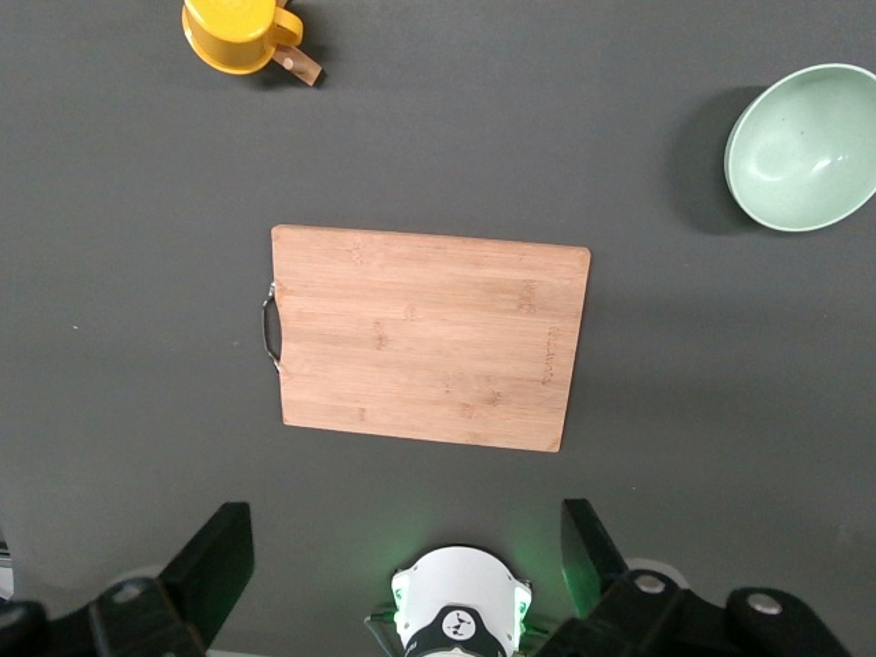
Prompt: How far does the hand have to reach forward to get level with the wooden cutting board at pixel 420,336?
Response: roughly 41.8 centimeters

